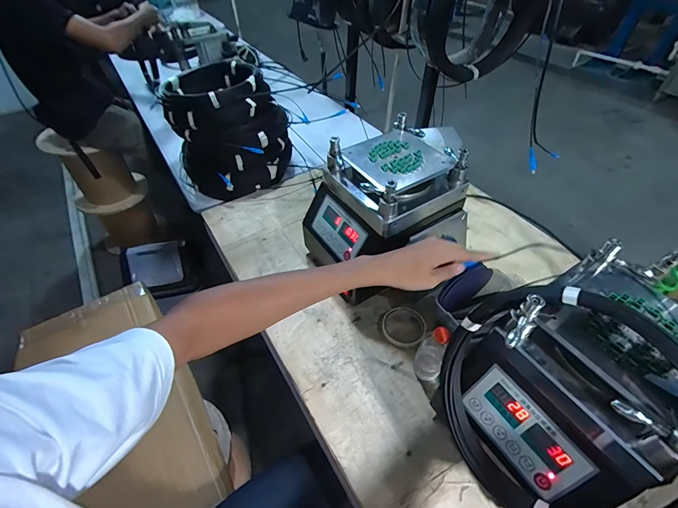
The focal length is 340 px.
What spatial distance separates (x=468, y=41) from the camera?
102.9cm

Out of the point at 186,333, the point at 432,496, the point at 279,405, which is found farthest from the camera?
the point at 279,405

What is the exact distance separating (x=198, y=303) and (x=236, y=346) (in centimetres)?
107.2

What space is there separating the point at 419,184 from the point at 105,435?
0.56 metres

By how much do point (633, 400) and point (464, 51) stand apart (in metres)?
0.99

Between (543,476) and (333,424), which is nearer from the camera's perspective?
(543,476)

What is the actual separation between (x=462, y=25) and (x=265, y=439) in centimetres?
152.9

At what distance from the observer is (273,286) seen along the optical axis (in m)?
0.44

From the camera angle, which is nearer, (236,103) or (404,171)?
(404,171)

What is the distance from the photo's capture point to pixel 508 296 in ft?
1.46

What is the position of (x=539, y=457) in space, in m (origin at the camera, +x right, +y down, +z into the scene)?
(0.255, 0.260, 0.434)

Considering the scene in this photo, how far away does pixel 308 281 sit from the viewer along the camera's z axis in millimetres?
454

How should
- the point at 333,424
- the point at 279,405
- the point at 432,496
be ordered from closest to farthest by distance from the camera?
the point at 432,496, the point at 333,424, the point at 279,405

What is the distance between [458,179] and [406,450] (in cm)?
49.7

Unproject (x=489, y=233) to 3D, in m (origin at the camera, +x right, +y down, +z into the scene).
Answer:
(0.408, -0.056, 0.922)

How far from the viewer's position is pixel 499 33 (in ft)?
3.17

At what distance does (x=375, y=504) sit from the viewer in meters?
0.51

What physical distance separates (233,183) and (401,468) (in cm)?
81.5

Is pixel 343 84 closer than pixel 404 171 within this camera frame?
No

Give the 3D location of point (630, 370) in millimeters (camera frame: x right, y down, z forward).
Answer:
(319, 128, 373)

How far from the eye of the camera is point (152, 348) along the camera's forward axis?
12.79 inches

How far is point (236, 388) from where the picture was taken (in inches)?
52.17

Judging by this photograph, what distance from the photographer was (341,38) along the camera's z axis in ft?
5.30
